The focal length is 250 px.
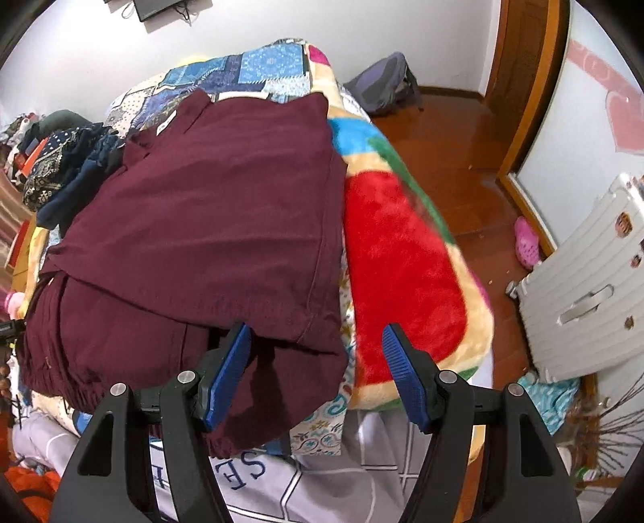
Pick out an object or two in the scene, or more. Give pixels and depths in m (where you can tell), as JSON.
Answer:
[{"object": "white ribbed case", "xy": [583, 294]}, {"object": "shirt", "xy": [209, 208], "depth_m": 0.150}]

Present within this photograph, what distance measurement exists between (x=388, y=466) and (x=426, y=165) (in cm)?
114.6

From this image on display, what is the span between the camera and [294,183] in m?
0.16

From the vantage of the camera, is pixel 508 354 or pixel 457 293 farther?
pixel 508 354

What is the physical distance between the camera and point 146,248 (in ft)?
0.43

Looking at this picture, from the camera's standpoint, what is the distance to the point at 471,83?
1240 mm

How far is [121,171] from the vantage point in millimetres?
323

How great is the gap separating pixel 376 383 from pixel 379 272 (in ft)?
0.23

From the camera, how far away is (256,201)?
155mm

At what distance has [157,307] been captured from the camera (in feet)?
0.38

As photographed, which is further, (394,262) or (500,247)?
(500,247)

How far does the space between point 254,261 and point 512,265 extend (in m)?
0.97

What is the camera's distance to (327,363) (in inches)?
4.64

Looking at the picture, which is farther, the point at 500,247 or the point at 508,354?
the point at 500,247

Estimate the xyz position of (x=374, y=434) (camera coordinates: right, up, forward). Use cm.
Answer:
(5.9, -16.1, 19.5)

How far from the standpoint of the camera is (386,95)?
109.4 cm

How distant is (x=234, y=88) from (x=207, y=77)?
4.82 inches

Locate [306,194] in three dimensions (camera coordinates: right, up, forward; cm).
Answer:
(-0.5, 4.9, 15.9)
